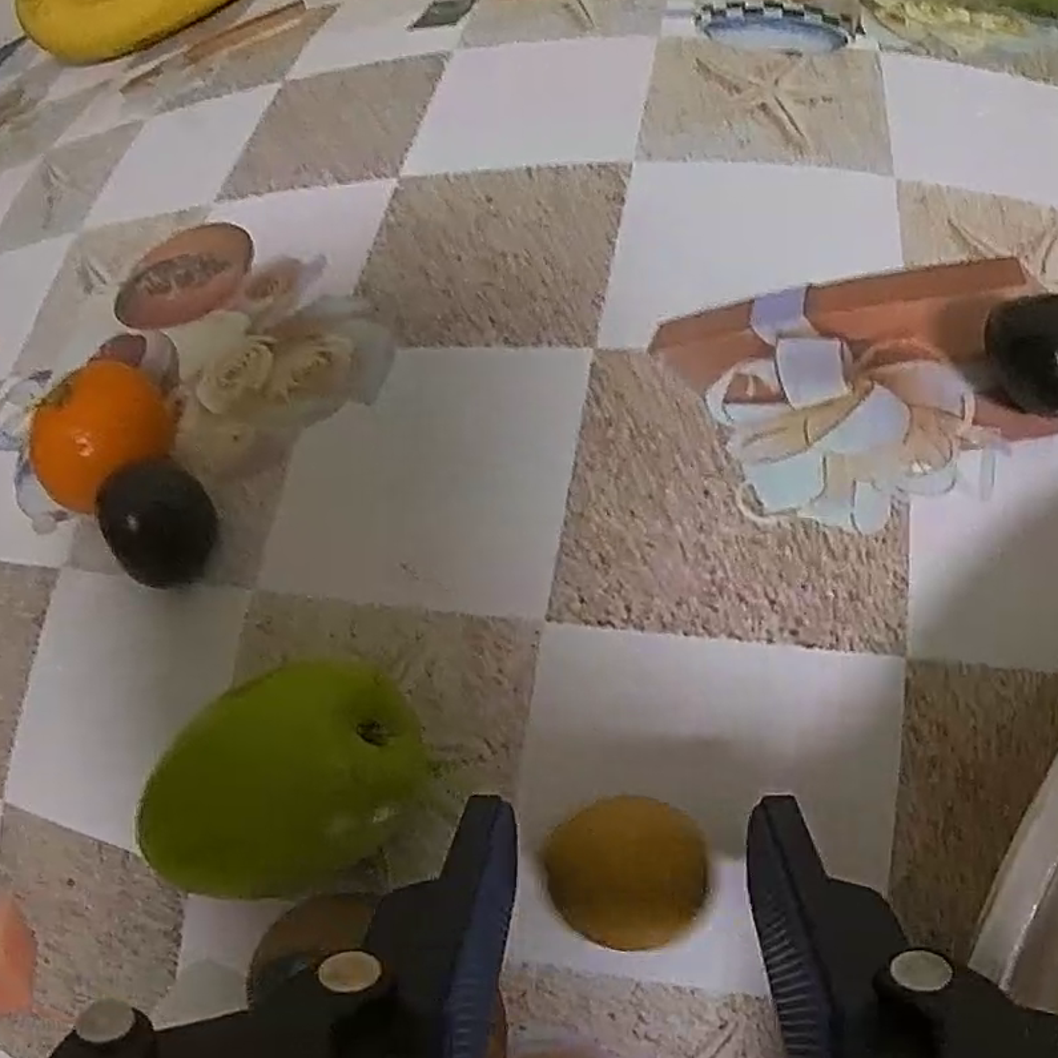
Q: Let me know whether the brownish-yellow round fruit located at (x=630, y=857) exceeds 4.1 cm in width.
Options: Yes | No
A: No
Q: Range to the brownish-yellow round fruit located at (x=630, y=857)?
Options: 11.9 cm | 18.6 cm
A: 11.9 cm
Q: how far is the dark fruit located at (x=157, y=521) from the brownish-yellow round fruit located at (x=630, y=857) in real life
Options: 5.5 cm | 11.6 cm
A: 11.6 cm
